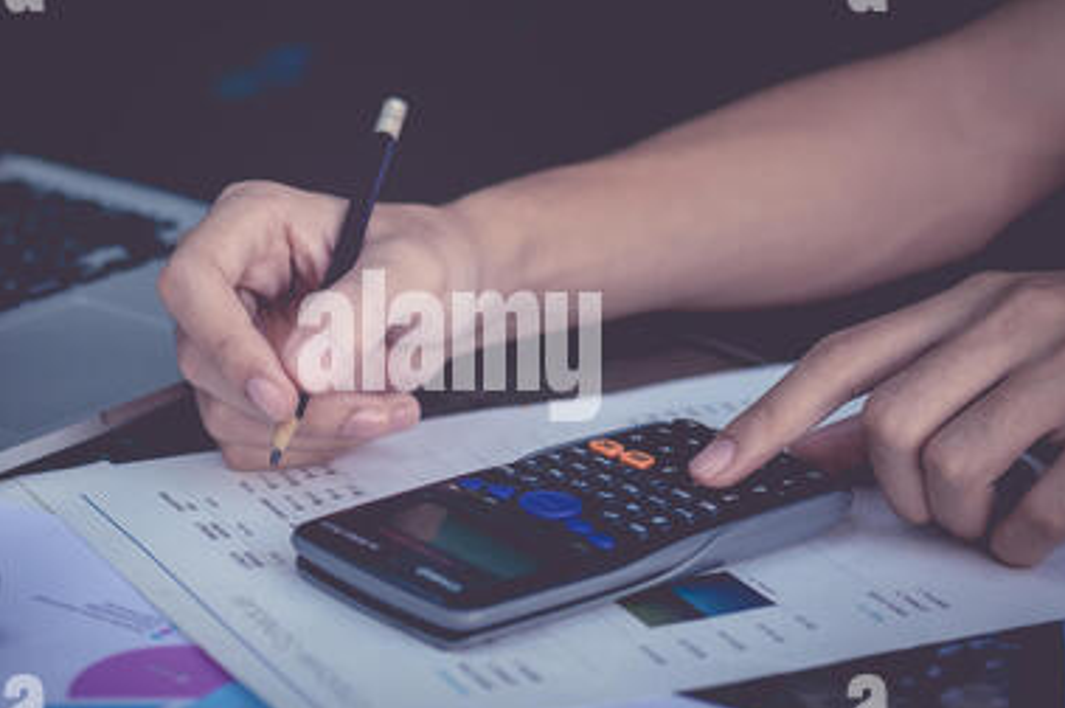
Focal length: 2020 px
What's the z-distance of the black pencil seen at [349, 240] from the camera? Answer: Around 71 centimeters.
